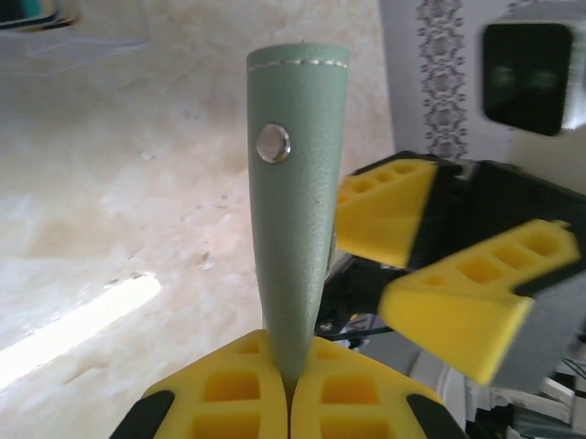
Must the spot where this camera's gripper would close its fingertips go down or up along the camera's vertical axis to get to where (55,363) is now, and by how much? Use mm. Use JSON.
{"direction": "down", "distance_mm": 45}

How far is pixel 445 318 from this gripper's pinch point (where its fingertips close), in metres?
0.050

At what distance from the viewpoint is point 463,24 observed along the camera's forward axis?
57.8cm

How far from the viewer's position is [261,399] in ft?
0.203

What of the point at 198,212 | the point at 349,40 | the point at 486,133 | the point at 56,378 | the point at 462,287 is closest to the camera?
the point at 462,287

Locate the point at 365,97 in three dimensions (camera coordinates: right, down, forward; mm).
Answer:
(117, -187, 535)

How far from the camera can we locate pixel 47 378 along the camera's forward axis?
0.198 metres

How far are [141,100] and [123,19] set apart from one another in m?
0.050

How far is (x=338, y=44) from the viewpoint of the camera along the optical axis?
0.460 metres

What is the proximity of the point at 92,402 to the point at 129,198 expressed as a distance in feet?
0.424

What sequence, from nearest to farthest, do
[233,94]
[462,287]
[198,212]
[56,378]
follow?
[462,287]
[56,378]
[198,212]
[233,94]

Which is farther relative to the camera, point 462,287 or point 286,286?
point 462,287

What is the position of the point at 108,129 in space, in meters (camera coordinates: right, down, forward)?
(-0.111, -0.058, 0.223)

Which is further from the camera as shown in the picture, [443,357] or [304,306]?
[443,357]

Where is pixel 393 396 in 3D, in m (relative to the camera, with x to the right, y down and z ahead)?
(0.019, 0.031, 0.063)

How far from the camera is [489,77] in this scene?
0.490 feet

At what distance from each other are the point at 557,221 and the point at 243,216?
24.2 centimetres

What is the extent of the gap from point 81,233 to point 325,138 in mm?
197

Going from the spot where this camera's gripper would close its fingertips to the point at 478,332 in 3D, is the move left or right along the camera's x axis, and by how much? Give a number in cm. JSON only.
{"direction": "right", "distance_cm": 5.6}

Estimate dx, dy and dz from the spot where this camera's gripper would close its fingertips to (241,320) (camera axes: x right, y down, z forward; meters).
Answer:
(-0.042, 0.055, 0.233)

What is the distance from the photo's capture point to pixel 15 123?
183 mm

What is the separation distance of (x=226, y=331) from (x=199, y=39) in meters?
0.240

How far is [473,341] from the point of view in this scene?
0.107m

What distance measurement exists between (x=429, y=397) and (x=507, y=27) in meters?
0.139

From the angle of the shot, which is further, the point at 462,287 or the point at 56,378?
the point at 56,378

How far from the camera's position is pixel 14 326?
0.608 feet

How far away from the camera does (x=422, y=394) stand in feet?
0.208
